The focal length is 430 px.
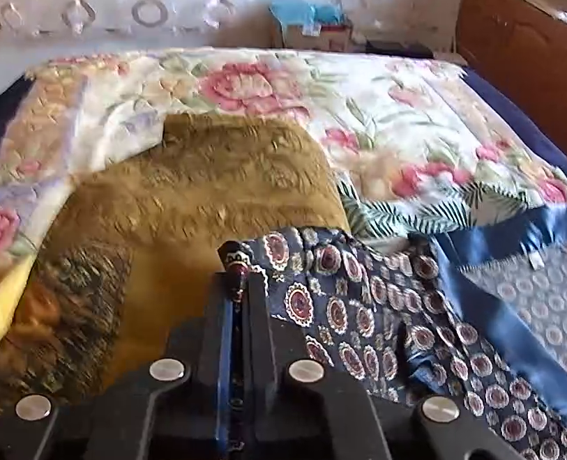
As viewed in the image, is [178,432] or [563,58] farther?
[563,58]

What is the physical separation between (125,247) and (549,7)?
183.9cm

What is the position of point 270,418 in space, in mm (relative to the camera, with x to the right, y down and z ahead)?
(-2, 34, 72)

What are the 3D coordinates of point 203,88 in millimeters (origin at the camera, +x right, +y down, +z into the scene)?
(-190, -337, 982)

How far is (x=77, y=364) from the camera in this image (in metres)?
0.156

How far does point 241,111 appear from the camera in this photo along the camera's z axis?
925mm

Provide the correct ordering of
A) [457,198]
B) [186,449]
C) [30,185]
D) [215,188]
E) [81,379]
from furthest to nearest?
[457,198] → [30,185] → [215,188] → [81,379] → [186,449]

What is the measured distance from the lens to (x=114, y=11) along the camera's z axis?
1.523 m

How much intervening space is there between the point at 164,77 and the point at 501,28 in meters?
1.529

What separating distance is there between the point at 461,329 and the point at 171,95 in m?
0.876

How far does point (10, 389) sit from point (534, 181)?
0.983 meters

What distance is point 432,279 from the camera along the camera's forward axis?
249mm

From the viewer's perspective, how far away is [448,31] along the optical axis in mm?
1900

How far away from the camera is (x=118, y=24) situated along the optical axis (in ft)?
5.127

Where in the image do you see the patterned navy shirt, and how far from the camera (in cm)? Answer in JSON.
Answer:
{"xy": [360, 306], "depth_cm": 20.1}

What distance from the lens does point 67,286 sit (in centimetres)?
17.2

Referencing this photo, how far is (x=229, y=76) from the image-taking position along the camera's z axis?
1045mm

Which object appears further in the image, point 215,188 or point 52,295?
point 215,188
